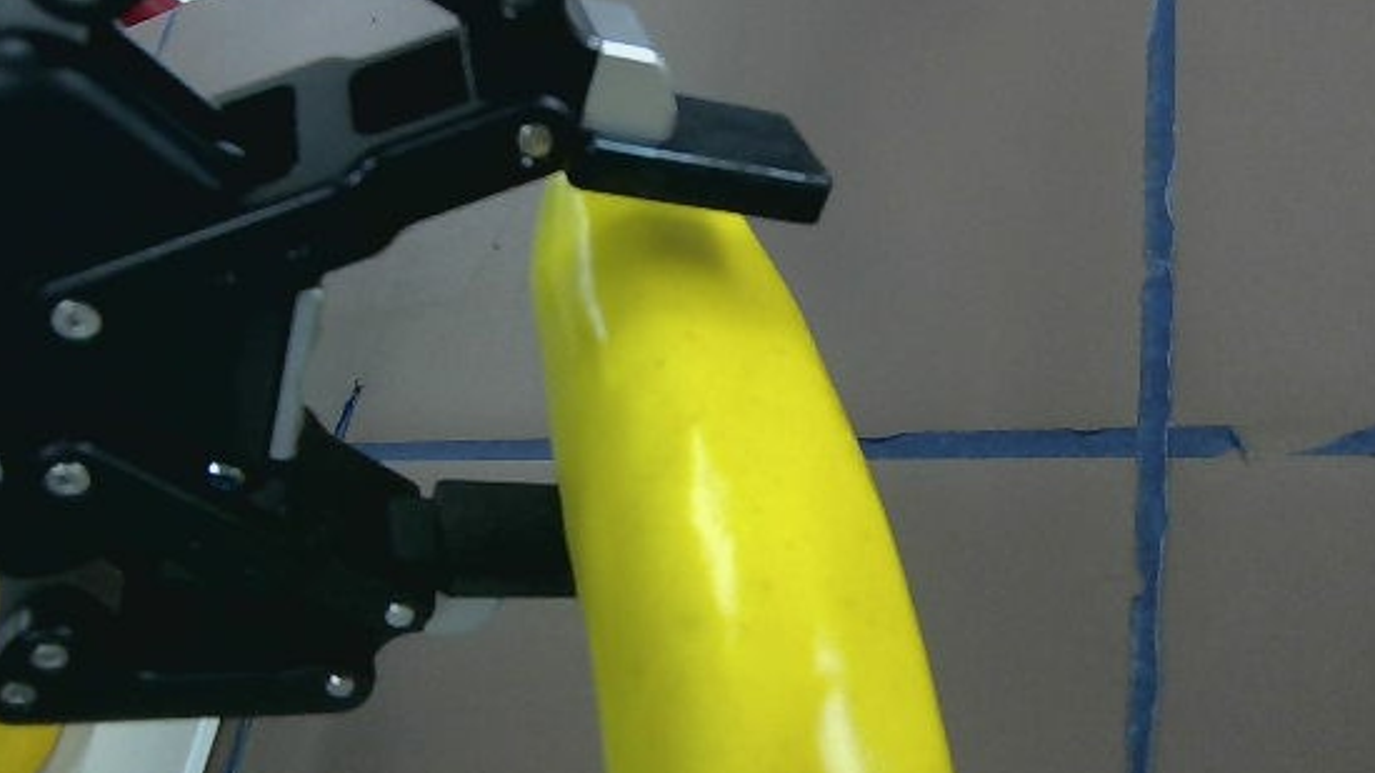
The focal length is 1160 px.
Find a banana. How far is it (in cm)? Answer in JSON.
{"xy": [778, 769], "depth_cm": 11.6}
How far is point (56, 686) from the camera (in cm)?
16.3
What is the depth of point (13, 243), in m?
0.132
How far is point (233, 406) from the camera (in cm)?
15.2
